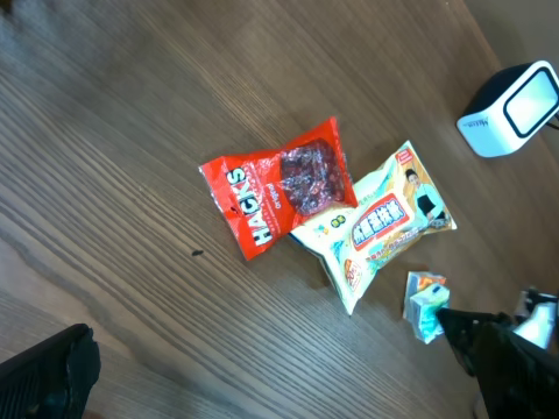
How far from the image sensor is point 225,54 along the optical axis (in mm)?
408

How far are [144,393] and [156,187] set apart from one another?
220mm

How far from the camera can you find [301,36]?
44.5cm

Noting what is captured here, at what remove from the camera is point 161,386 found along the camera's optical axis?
0.409m

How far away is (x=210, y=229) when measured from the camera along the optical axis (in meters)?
0.417

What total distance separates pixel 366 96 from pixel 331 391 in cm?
39.8

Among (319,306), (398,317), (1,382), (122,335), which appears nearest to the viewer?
(1,382)

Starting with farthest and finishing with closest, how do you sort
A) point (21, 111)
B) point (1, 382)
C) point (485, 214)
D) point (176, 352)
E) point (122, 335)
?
point (485, 214)
point (176, 352)
point (122, 335)
point (21, 111)
point (1, 382)

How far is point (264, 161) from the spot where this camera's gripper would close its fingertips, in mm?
324

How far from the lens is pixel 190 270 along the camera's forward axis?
41.2 cm

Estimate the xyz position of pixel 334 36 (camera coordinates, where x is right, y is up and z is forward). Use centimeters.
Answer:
(6.8, 21.3, 46.4)

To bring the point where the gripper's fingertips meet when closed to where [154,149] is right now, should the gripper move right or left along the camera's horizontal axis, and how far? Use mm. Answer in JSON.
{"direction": "left", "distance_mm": 128}

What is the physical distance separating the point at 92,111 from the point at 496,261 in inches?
25.11

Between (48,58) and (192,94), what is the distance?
0.429ft

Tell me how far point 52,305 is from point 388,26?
510 mm

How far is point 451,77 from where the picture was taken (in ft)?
1.812

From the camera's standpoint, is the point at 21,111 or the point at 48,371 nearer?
the point at 48,371

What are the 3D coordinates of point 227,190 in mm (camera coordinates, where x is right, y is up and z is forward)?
(-55, 21, 406)

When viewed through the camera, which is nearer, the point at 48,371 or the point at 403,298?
the point at 48,371

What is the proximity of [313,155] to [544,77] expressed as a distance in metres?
0.362

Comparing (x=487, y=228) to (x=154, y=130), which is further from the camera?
(x=487, y=228)

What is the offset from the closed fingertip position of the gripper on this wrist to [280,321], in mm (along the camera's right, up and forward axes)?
(0, -104, 369)

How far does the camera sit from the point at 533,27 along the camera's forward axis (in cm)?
53.7

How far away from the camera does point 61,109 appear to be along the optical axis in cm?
34.9

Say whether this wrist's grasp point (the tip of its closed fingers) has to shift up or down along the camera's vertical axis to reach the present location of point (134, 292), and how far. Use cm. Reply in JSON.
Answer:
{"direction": "down", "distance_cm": 5.2}

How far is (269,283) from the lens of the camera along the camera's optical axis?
454mm

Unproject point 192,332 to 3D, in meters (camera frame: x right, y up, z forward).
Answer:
(-0.096, -0.136, 0.419)
